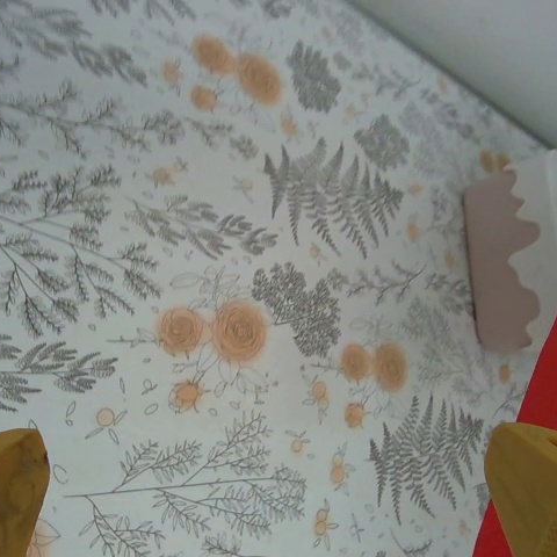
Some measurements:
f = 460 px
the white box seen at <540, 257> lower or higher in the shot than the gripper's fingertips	Higher.
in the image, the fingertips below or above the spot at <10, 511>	Above.
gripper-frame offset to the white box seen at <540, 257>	0.25 meters to the right, then 0.08 meters down, then 0.31 meters forward.
